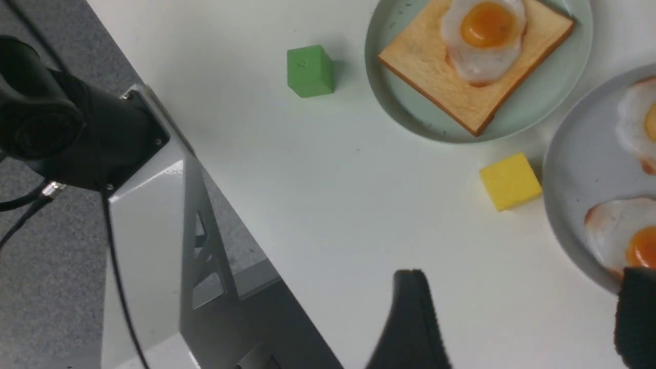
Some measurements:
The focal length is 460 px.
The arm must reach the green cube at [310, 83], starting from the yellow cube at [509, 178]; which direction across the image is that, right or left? left
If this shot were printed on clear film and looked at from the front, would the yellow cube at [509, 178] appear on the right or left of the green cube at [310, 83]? right
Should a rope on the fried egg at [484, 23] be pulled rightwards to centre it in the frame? no
